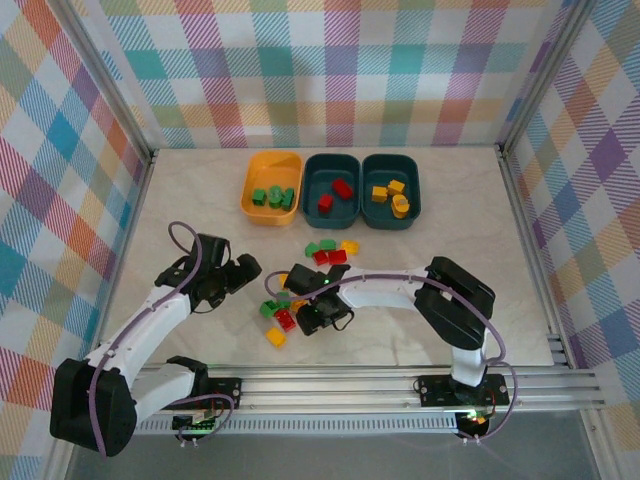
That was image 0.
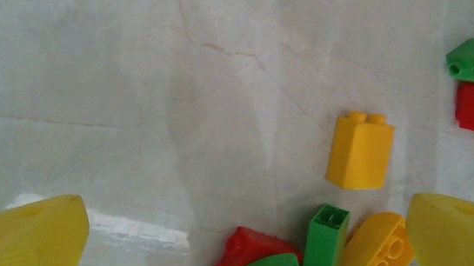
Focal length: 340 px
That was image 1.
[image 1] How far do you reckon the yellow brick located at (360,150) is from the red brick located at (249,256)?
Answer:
82 mm
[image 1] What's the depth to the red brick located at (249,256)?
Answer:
167 mm
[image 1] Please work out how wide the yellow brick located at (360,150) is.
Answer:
35 mm
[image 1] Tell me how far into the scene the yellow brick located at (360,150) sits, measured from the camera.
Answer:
189 mm
